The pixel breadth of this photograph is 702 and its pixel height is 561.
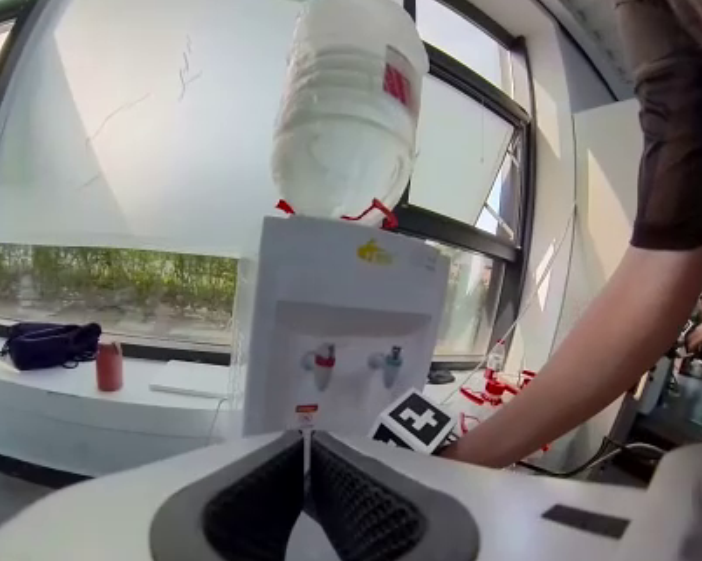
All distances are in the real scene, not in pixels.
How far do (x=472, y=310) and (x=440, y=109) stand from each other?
1109mm

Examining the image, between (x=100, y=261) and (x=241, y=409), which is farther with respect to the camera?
(x=100, y=261)

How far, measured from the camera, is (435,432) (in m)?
0.237

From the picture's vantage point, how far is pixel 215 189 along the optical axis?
0.837m

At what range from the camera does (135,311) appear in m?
0.784

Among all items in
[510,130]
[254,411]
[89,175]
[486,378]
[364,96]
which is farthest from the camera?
[510,130]

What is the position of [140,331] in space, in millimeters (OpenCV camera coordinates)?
(-790, 185, 795)

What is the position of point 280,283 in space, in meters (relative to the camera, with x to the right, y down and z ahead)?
(-0.080, 0.004, 0.294)

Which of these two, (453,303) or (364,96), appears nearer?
(364,96)

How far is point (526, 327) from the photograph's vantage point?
137.2 cm

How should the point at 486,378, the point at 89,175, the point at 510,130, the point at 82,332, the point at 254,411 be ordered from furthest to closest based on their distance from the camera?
the point at 510,130, the point at 486,378, the point at 89,175, the point at 82,332, the point at 254,411

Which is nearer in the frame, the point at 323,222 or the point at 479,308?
the point at 323,222

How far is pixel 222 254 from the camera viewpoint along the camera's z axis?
87.1 centimetres

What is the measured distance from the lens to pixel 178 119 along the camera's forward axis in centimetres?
75.5

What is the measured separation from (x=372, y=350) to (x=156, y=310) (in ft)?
2.851

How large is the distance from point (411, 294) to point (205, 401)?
0.600m

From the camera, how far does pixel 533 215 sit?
1414mm

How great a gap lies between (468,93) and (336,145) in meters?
1.348

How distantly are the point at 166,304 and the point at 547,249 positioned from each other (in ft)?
6.048

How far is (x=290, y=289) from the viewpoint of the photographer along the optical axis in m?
0.300

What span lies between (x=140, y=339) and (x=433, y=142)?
1.485 metres

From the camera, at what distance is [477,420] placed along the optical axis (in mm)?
654

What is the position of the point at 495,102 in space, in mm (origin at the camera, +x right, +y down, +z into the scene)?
(827, -989, 1288)
